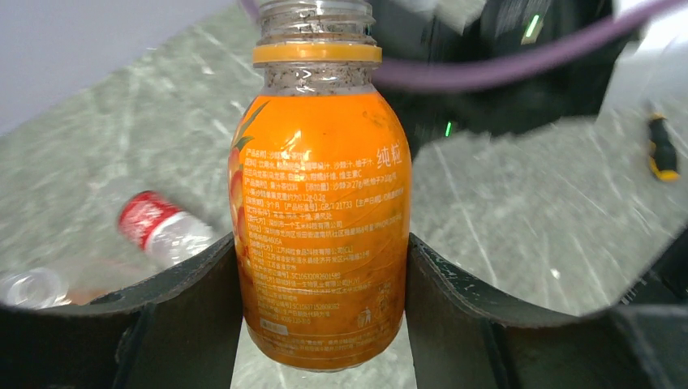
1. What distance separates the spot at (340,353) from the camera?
0.115 meters
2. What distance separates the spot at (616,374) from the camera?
0.039 meters
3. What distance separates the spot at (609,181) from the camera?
0.490 meters
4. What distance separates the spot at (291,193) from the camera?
0.096 meters
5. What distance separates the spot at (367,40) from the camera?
0.105 meters
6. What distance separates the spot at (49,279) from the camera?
0.245 meters
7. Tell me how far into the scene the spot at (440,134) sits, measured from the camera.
0.255 meters
